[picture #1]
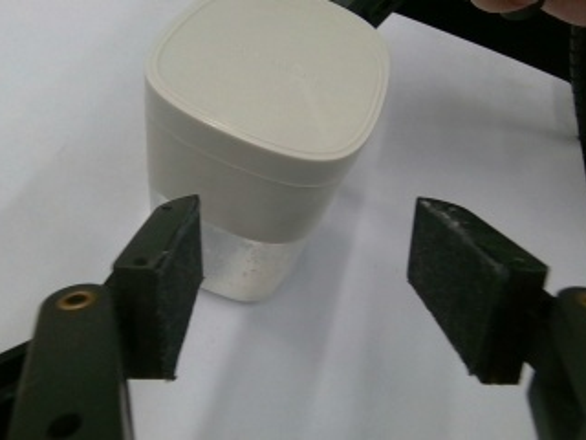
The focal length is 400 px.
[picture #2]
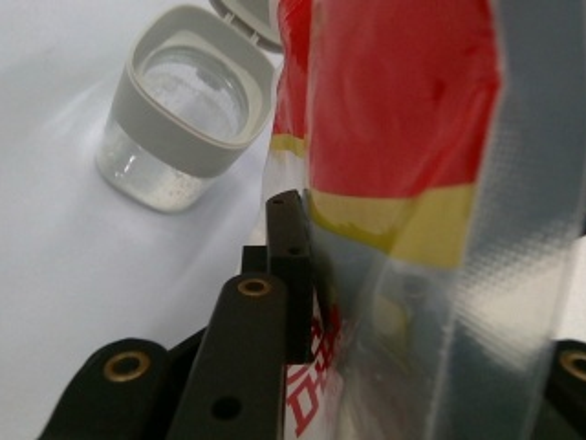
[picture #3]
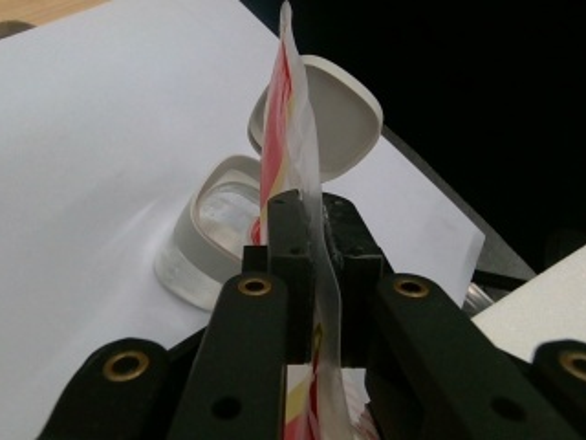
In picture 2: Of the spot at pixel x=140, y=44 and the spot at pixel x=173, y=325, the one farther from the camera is the spot at pixel x=173, y=325.
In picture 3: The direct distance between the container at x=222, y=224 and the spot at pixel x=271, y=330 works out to 27.0 centimeters.
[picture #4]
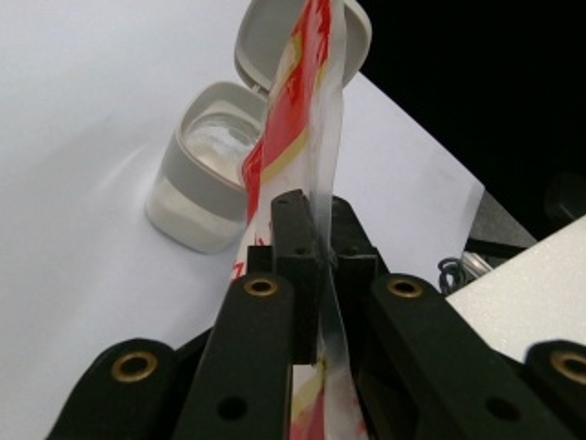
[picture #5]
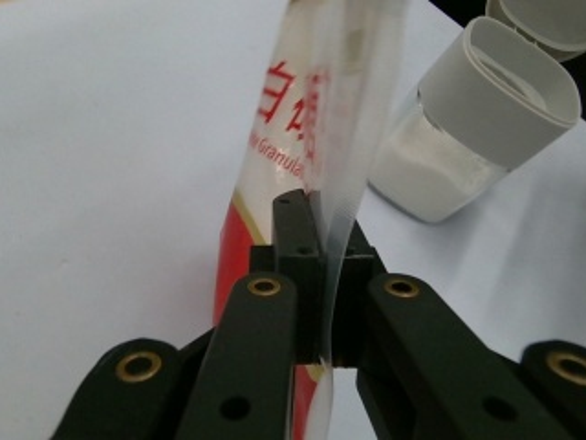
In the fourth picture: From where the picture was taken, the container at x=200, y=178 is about 22.6 centimeters away.
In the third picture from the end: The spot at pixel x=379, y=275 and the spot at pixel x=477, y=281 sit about 149.9 centimeters from each other.
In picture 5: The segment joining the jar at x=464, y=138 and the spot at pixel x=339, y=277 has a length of 17.1 centimeters.
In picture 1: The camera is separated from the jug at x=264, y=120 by 12.4 centimeters.
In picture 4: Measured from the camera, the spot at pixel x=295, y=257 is 8.1 centimeters away.
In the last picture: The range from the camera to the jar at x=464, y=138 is 22.2 centimeters.
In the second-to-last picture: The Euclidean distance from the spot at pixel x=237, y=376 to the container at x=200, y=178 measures 18.3 centimeters.
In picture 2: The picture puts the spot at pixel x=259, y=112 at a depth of 22.8 centimeters.
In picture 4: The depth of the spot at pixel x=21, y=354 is 22.6 centimeters.
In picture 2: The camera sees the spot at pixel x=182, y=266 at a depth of 26.5 centimeters.
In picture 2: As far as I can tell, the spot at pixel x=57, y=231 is 22.9 centimeters from the camera.
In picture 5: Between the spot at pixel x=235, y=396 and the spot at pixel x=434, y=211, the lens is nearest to the spot at pixel x=235, y=396.
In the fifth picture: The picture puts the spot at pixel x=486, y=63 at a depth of 25.5 centimeters.
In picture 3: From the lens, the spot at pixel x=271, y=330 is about 6.5 centimeters away.
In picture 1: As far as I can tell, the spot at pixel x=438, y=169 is 29.3 centimeters from the camera.
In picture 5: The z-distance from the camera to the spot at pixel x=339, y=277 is 8.3 centimeters.
